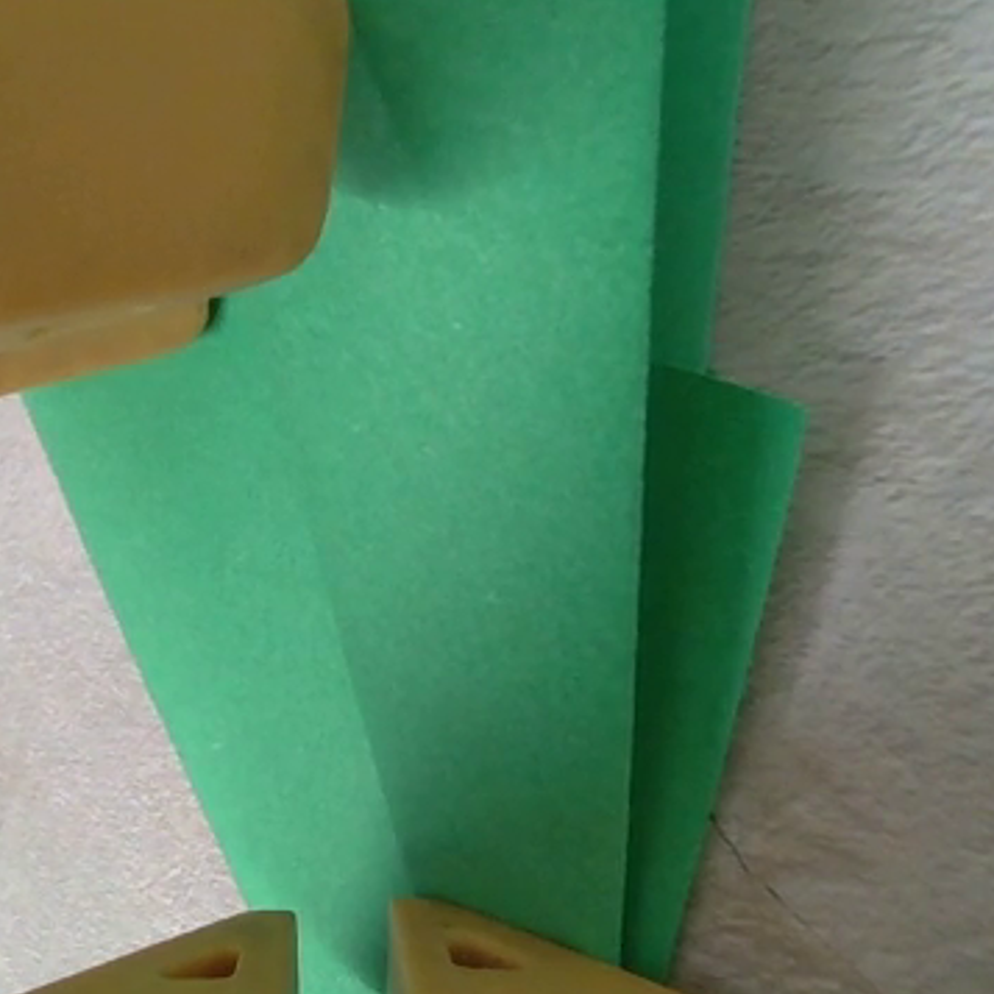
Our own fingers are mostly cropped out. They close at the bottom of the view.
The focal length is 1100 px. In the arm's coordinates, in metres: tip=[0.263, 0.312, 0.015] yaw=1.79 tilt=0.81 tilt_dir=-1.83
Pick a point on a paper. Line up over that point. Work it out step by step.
Paper: pixel (491, 455)
Going straight down, the gripper lands at: (378, 939)
Offset right in the picture ≈ 0.015 m
Offset up in the picture ≈ 0.043 m
Picture right, in the arm's axes = (cos(yaw), sin(yaw)) = (cos(1.79), sin(1.79)) = (-0.217, 0.976)
Picture up, in the arm's axes = (-sin(yaw), cos(yaw)) = (-0.976, -0.217)
Move = offset right × picture right + offset up × picture up = 0.015 × (-0.217, 0.976) + 0.043 × (-0.976, -0.217) = (-0.045, 0.005) m
New position = tip + move = (0.263, 0.312) + (-0.045, 0.005) = (0.218, 0.317) m
Length of the move = √((-0.045)² + 0.005²) = 0.045 m
Lined up to begin with (within 0.02 m)? 0.045 ≥ 0.02, so no
